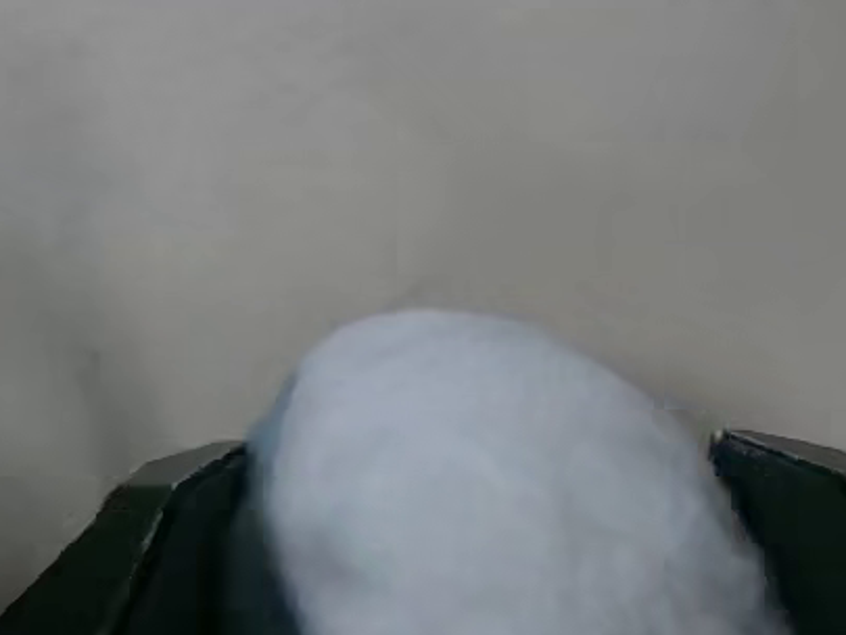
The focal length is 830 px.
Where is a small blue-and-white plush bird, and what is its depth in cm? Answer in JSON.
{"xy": [506, 627], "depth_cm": 6.8}
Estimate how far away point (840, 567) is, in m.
0.073
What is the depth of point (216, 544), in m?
0.084
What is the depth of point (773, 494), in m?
0.083
